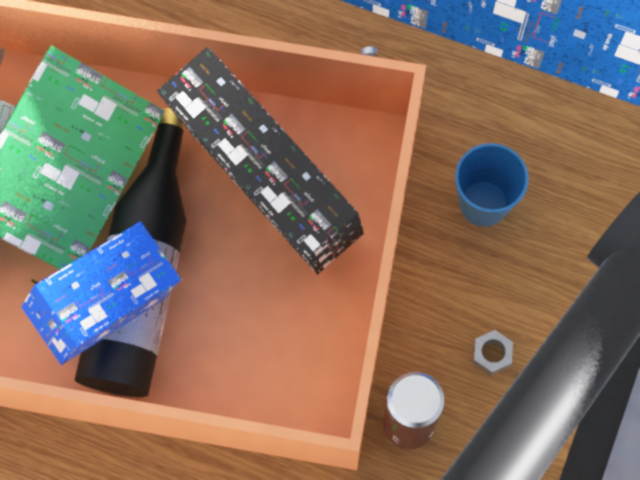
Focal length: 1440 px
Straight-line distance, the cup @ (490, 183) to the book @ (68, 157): 1.5 feet.
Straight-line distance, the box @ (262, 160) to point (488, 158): 0.9 feet.
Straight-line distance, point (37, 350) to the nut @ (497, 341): 1.6 feet.
